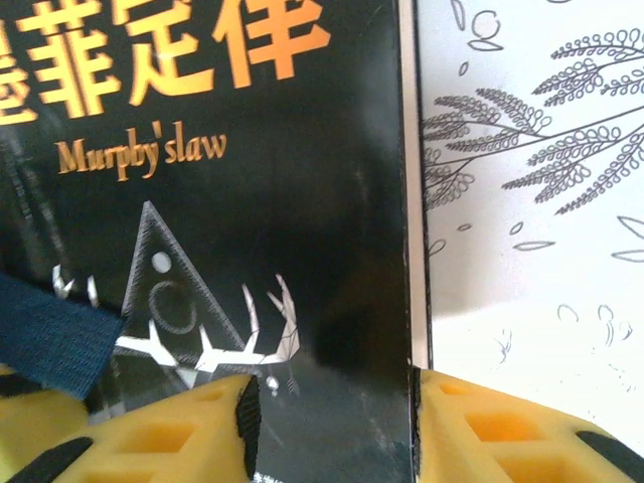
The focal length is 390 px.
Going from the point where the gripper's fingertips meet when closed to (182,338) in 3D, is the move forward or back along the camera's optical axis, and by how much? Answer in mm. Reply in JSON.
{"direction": "forward", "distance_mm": 21}

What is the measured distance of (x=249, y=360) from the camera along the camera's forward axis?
110mm

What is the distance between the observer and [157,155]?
0.10 m

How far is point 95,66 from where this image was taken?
100 millimetres

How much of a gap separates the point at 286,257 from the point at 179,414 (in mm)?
42

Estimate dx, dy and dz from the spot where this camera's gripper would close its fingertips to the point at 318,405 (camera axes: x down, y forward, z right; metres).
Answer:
(0.009, 0.013, -0.003)

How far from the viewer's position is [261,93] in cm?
8.9

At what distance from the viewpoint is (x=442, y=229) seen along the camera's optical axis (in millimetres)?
104

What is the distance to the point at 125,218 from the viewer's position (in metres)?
0.11

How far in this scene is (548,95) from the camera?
89 millimetres

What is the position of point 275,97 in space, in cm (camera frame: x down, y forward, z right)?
(-3.2, 8.8, -1.1)

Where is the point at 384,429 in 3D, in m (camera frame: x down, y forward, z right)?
(0.049, 0.102, 0.016)

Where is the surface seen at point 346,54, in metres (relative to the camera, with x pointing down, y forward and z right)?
(-0.039, 0.082, 0.005)

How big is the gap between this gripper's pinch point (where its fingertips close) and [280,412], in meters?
0.03

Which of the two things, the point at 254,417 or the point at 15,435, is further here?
the point at 15,435

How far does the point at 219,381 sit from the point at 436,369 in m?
0.07

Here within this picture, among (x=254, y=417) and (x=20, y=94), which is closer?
(x=254, y=417)

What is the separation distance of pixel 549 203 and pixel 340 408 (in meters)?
0.07

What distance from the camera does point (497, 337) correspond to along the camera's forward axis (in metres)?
0.11

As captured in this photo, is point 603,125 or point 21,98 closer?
point 603,125

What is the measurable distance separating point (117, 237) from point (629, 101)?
0.13 meters

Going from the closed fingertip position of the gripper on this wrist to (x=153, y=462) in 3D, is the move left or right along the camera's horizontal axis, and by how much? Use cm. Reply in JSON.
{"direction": "left", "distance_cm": 2.7}

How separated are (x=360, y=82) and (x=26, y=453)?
13.5cm

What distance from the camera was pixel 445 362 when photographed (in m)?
0.12

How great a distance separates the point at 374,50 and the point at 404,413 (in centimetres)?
8.5
